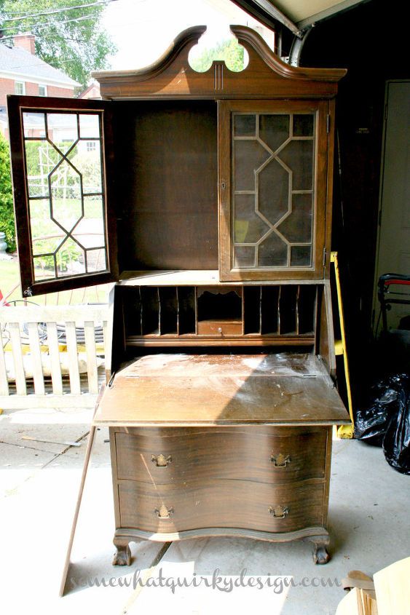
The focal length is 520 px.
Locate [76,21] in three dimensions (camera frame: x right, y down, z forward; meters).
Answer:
(-2.88, -6.43, 11.63)

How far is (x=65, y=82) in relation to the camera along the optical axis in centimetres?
1205

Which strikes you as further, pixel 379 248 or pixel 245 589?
pixel 379 248

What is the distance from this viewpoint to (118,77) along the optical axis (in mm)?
2043

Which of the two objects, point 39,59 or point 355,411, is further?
point 39,59

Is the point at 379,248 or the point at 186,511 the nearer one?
the point at 186,511

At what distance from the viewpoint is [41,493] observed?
2641 millimetres

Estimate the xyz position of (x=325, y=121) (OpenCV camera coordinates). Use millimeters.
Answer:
(485, -750, 2092)

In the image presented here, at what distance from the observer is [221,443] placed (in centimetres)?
205

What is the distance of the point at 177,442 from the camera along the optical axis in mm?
2023

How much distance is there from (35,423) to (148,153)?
198cm

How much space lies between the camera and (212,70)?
204cm

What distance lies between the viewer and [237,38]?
2025 mm

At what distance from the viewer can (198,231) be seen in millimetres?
2490

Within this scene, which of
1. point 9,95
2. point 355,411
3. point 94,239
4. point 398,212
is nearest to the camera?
point 9,95

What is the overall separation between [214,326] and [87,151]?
935mm

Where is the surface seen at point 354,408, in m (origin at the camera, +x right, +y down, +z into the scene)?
(0.91, 0.62, 3.15)

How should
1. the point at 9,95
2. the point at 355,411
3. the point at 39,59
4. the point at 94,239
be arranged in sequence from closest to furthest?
the point at 9,95 → the point at 94,239 → the point at 355,411 → the point at 39,59

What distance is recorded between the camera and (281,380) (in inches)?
85.4

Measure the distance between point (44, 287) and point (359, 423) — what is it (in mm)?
1986

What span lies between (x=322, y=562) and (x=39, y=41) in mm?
12480

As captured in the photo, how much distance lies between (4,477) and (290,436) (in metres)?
1.66

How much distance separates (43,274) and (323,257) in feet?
3.84
